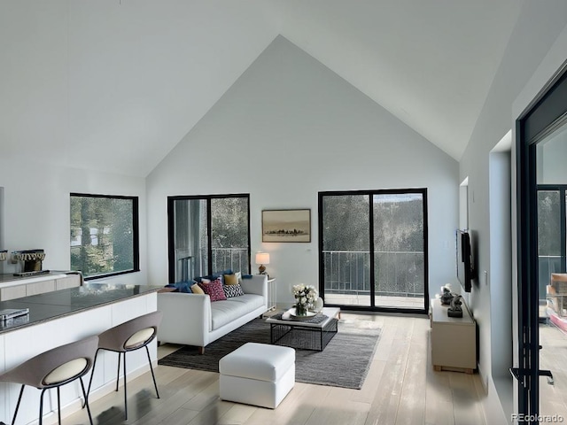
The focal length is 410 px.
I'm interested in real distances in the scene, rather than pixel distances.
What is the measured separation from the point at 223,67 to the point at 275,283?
154 inches

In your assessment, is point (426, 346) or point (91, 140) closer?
point (426, 346)

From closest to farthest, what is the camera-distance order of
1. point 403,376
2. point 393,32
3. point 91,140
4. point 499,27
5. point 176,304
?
point 499,27 → point 393,32 → point 403,376 → point 176,304 → point 91,140

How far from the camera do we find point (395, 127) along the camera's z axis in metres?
6.80

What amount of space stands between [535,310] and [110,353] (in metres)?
3.47

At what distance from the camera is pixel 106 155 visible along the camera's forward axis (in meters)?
7.05

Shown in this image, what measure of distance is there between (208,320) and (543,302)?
3.96 meters

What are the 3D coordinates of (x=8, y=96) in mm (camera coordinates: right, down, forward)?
(-3212, -1360, 4785)

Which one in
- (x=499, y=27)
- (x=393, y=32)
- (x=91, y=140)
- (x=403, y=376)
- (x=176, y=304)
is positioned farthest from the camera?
(x=91, y=140)

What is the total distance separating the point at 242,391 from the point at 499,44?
3.23 meters

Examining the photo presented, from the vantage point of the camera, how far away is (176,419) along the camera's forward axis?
3311 mm

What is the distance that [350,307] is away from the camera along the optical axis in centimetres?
711

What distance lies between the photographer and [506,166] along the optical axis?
3.08m

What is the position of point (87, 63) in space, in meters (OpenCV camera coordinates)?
(-2.40, -1.83, 5.02)

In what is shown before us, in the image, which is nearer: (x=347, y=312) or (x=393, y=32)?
(x=393, y=32)

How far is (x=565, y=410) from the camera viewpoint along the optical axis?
1492mm

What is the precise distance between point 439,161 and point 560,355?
5.47 metres

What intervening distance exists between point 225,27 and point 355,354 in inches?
190

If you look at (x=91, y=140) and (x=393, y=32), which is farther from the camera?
(x=91, y=140)

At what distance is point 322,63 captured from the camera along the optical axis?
6.83 metres

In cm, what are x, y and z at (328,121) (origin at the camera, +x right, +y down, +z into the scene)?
(78, -159, 716)

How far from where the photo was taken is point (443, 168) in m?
6.61

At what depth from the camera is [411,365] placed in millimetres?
4516
